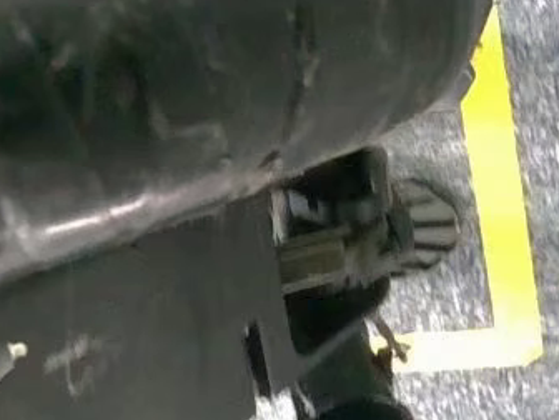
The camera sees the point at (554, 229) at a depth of 31 cm.
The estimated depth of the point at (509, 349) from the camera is 33 cm.
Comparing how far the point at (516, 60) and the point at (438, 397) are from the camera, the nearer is the point at (516, 60).
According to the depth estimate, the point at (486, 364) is 34 cm from the camera.
